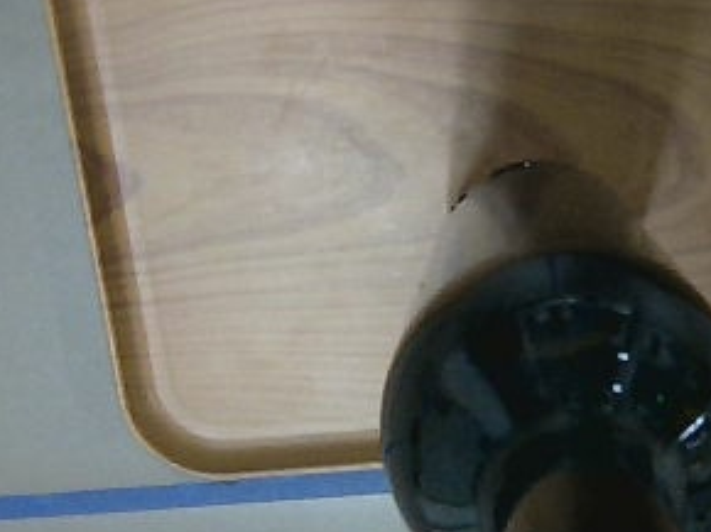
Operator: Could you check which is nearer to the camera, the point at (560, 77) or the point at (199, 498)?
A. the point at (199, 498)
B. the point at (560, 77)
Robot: B
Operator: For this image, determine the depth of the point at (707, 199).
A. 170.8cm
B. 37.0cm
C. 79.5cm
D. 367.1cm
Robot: B
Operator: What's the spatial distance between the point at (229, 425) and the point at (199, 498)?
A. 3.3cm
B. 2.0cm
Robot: A
